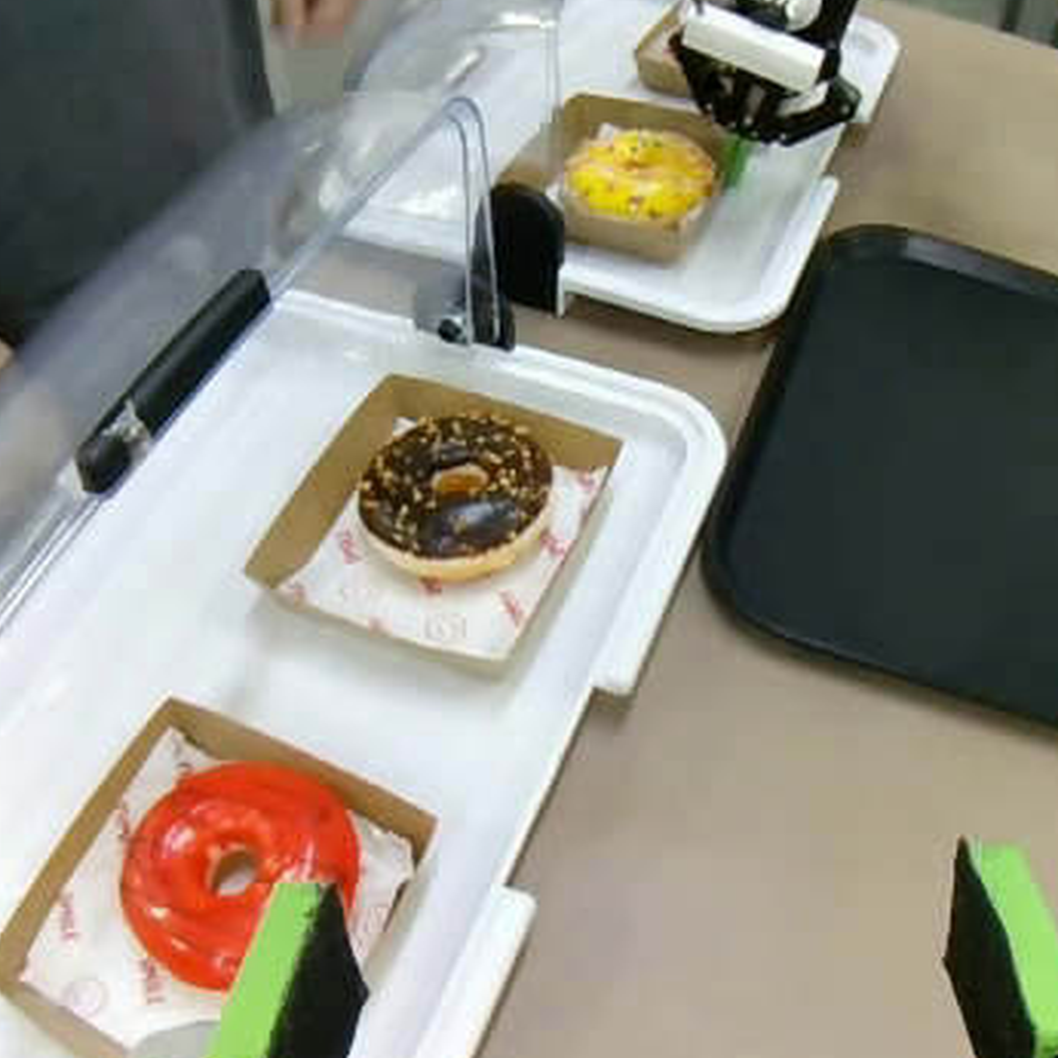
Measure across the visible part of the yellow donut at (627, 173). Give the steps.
Real span ≈ 9.6 cm
Opposite edges: (565, 176), (716, 176)
Span in pixels = 716 - 565 = 151 px
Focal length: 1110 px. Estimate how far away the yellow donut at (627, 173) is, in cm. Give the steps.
Distance from the camera = focal length × real span / span in pixels = 1110 × 9.6 / 151 = 70.6 cm
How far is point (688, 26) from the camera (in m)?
0.55
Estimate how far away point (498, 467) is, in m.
0.52
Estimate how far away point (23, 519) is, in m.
0.31
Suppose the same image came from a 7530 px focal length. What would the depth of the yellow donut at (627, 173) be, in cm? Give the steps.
Distance from the camera = focal length × real span / span in pixels = 7530 × 9.6 / 151 = 478.7 cm
